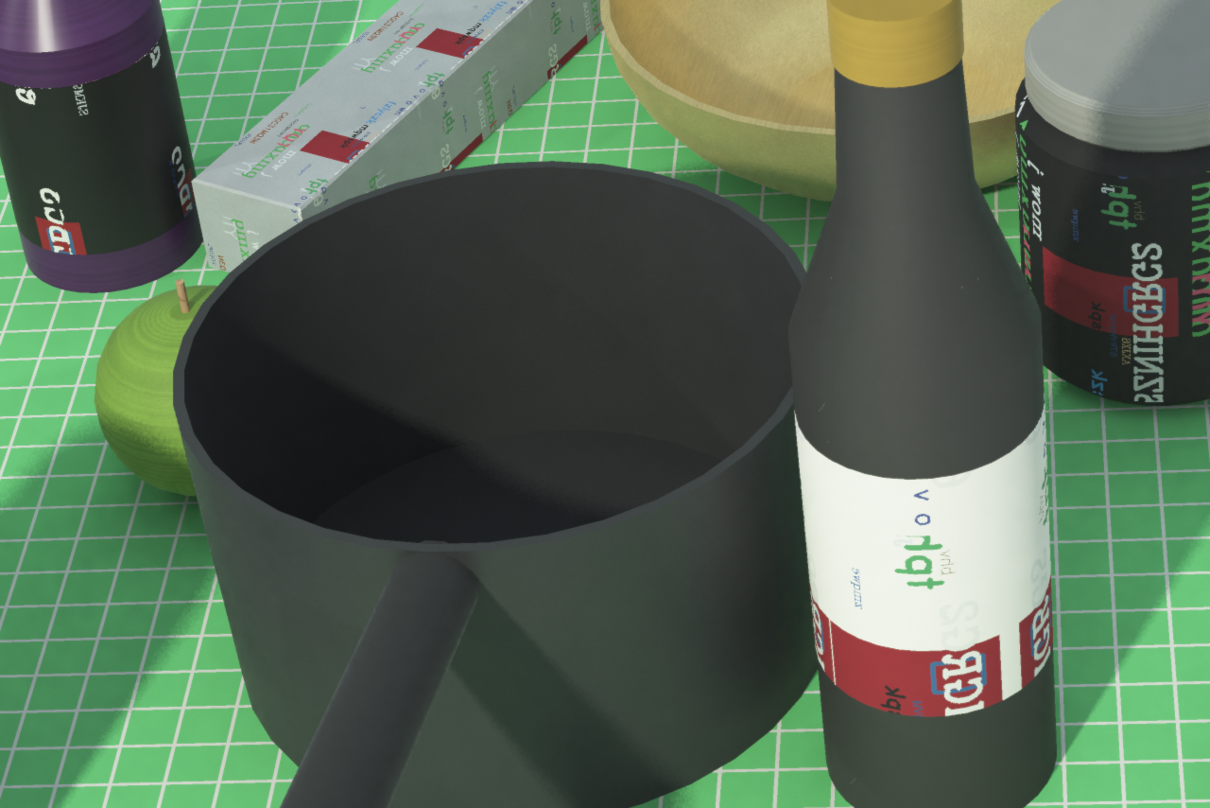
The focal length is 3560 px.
(1) Between the spot at x=824, y=365 and the pot seen at x=500, y=427, what's closest to the camera?
Solution: Going with the spot at x=824, y=365.
(2) Where along the depth axis is the bottle seen at x=922, y=441, counting from the camera?
Solution: 82.8 cm or so.
(3) Looking at this photo, what's the depth of the spot at x=297, y=95?
Solution: Around 115.3 cm.
(4) camera to the spot at x=676, y=430 distance pls
Solution: It's 103.3 cm away.
(5) Which is the far one, the spot at x=893, y=393 or the spot at x=1060, y=489?
Solution: It's the spot at x=1060, y=489.
(6) Which lies at a shorter distance from the camera: the spot at x=161, y=237 or the spot at x=668, y=517?
Solution: Looks like the spot at x=668, y=517.
(7) Quick check: how far is the pot seen at x=500, y=427 from the spot at x=1060, y=489?
Solution: 16.5 cm
